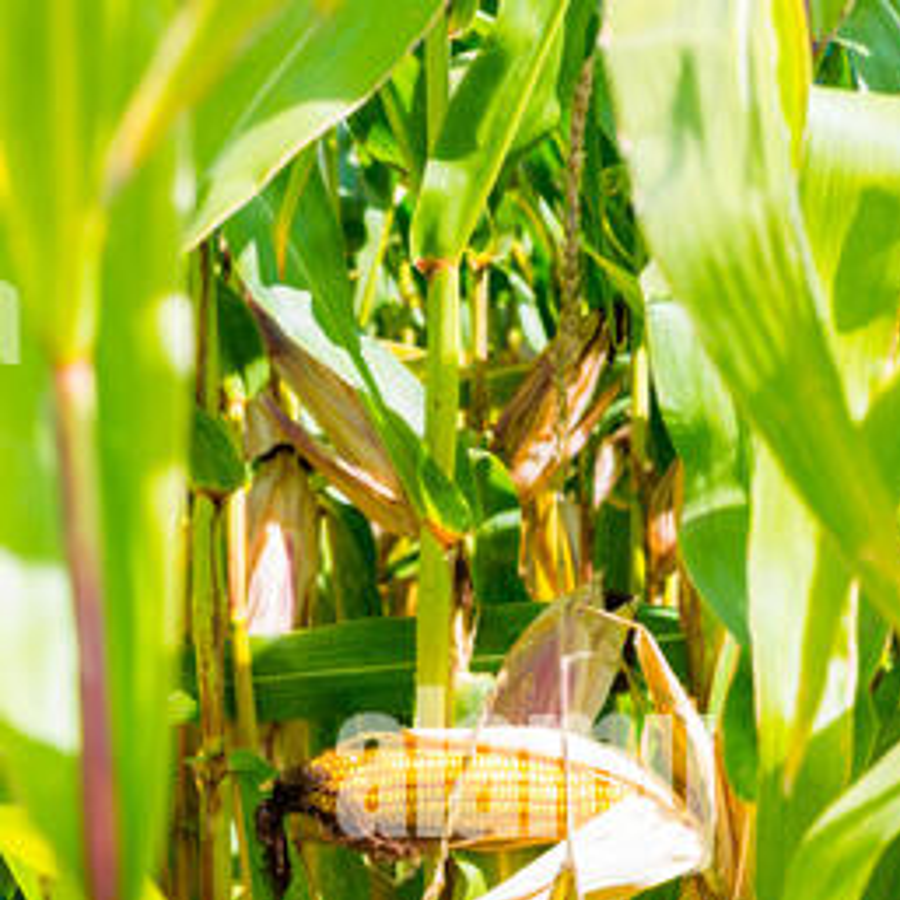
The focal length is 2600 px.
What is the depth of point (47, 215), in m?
0.77
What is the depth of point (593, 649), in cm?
136.0
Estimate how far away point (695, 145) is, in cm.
88.6
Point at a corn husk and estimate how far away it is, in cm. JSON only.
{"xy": [614, 835], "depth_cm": 122.2}
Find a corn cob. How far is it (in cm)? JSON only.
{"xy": [450, 793], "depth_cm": 125.7}
